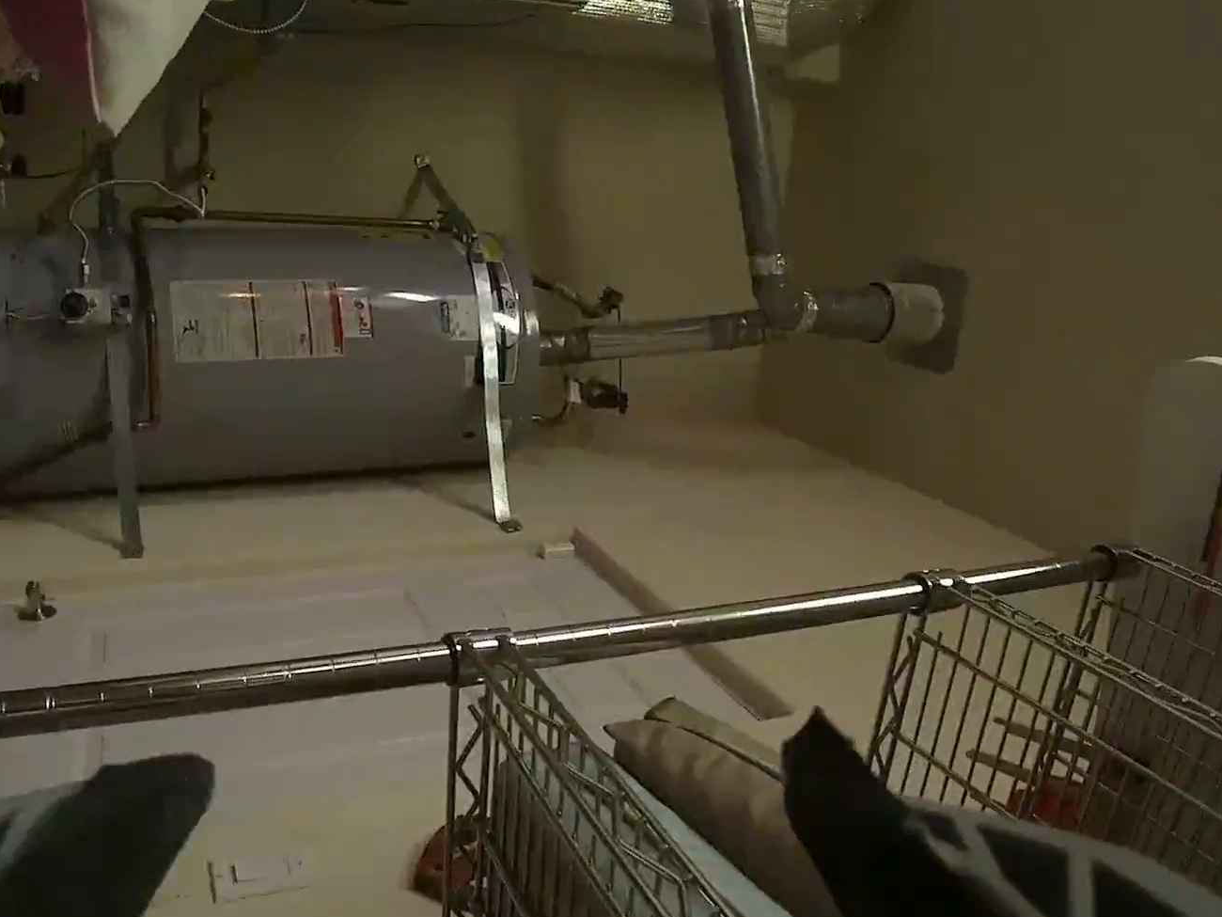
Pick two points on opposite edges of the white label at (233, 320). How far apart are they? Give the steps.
True size ≈ 38.9 cm
Edge pixels: (168, 321), (344, 320)
Size in pixels = √((344 - 168)² + (321 - 320)²) = 176 px
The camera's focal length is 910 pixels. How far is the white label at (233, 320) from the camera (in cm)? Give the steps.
Depth = focal length × true size / size in pixels = 910 × 38.9 / 176 = 201.1 cm
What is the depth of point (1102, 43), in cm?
188.9
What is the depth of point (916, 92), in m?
2.443
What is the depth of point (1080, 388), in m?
2.059
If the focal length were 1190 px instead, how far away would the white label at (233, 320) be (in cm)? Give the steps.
Depth = focal length × true size / size in pixels = 1190 × 38.9 / 176 = 263.0 cm
